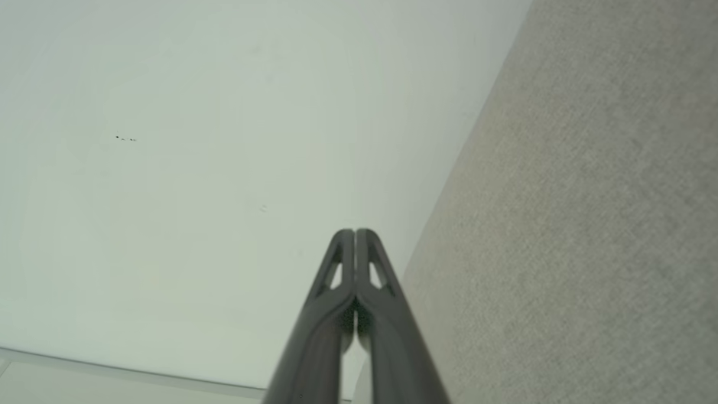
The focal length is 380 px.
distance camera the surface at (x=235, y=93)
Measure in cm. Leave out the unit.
61.2

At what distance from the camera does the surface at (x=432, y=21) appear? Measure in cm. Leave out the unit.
55.0

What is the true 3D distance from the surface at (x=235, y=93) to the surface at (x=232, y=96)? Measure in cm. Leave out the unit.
0.8

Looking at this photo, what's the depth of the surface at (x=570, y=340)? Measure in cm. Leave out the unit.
19.4

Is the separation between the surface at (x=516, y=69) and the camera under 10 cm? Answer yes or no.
no

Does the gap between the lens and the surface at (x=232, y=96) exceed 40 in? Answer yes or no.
no

